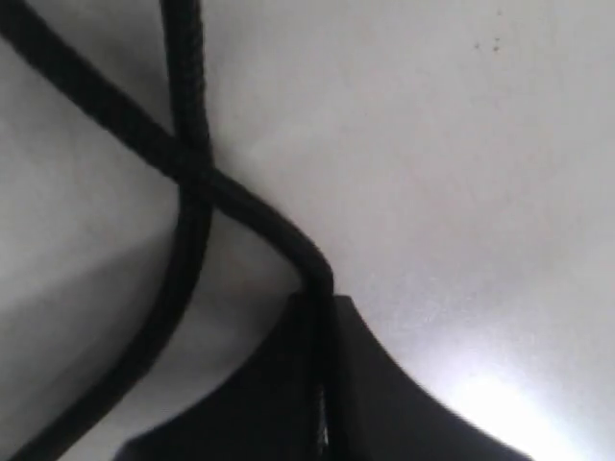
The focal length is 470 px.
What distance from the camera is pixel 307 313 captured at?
0.343ft

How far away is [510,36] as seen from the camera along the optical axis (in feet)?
0.36

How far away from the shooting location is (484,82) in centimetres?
11.1

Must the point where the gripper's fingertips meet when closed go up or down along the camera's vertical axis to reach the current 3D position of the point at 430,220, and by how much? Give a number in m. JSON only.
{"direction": "up", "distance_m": 0.032}

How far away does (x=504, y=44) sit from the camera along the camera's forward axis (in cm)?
10.9

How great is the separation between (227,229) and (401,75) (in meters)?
0.05

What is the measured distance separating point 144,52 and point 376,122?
1.93 inches

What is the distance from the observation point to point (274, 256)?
10.7 cm

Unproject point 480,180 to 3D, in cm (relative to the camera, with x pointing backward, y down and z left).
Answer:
(-12.3, -0.8, -4.5)

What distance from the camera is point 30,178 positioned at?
0.08 meters

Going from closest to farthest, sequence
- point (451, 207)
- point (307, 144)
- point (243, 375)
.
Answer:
point (243, 375) → point (307, 144) → point (451, 207)

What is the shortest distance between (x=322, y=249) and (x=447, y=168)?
3.7cm

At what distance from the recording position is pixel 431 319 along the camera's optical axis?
0.449ft

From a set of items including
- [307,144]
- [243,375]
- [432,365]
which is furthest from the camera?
[432,365]

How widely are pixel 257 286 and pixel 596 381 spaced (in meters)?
0.16

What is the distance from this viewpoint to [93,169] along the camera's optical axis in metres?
0.09

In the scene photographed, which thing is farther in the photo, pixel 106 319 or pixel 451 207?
pixel 451 207

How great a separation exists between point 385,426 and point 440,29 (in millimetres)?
79

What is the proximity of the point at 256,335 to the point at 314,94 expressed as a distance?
2.27 inches

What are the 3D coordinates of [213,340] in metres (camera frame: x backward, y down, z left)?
(-0.109, 0.029, 0.021)

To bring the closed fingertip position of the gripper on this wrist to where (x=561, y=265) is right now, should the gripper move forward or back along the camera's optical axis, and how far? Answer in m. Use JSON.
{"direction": "forward", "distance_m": 0.030}

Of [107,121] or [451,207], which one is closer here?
[107,121]

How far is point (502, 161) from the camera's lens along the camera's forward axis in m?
0.12

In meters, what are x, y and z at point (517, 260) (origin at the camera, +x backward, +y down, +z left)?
(-0.141, 0.014, -0.062)

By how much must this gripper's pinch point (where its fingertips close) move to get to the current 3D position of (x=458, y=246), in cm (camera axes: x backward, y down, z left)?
(-0.9, -2.4, -4.0)

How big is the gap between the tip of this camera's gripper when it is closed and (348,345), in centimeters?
3.1
